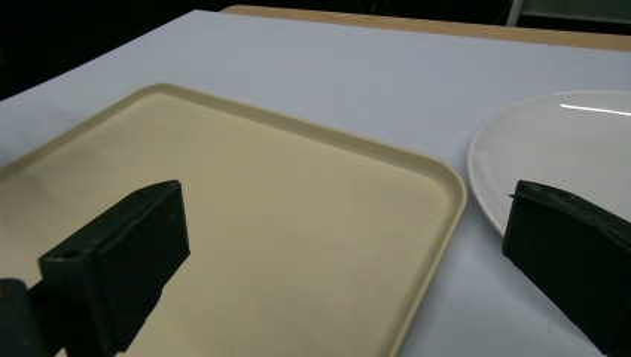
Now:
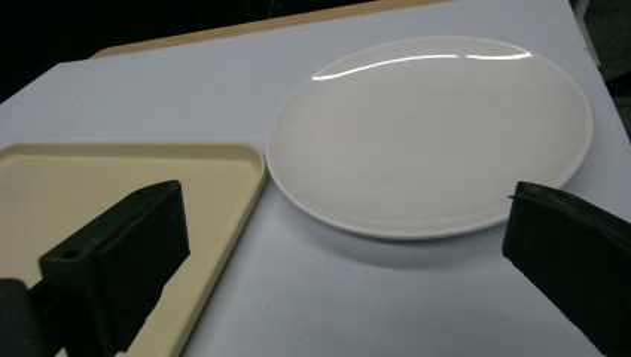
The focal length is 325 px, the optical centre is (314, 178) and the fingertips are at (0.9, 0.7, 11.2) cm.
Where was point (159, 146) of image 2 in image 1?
[326, 131]
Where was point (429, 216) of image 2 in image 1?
out of view
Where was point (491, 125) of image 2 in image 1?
out of view
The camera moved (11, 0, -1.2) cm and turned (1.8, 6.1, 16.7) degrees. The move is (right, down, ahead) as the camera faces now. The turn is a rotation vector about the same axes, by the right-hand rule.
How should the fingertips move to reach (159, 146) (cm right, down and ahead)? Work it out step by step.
Match in image 1: (326, 131)
Lens distortion: small
Corrected for the turn = (326, 131) rotated by (-1.8, -6.1, -16.7) degrees = (279, 145)
Shift in x = 279 - 159 = 120 px
Pixels from centre = 279 - 314 = -35 px
Depth = (focal length · move right - pixels from centre · move ahead) / shift = (325 · 11 - (-35) · (-1.2)) / 120 = (3575 - 42) / 120 = 3533 / 120 = 29.4 cm
Right of the camera = (x - centre x) · depth / focal length = (159 - 314) · 29.4 / 325 = -14.0 cm
Down from the camera = (y - centre y) · depth / focal length = (146 - 178) · 29.4 / 325 = -2.9 cm
Offset = (right, down, depth) - fingertips = (-14.0, -2.9, 29.4) - (0.9, 0.7, 11.2) = (-14.9, -3.6, 18.2) cm
Is that point where the fingertips would close? no
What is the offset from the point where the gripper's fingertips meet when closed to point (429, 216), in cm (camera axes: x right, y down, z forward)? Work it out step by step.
Match in image 1: out of view, so can't triangulate
Estimated depth ≈ 17.2 cm
Right of the camera = (x - centre x) · depth / focal length = (429 - 314) · 17.2 / 325 = 6.1 cm
Down from the camera = (y - centre y) · depth / focal length = (216 - 178) · 17.2 / 325 = 2.0 cm
Offset = (right, down, depth) - fingertips = (6.1, 2.0, 17.2) - (0.9, 0.7, 11.2) = (5.2, 1.3, 6.0) cm
Is that point where the fingertips would close? no
